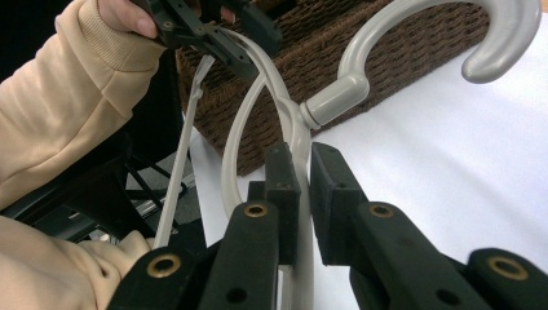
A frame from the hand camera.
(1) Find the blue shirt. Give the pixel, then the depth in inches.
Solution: Not in view.
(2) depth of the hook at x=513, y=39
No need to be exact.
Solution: 4 in.
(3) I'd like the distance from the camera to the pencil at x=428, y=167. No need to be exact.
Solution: Pencil not found.
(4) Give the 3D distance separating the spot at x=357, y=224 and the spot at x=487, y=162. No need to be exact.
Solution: 10 in.
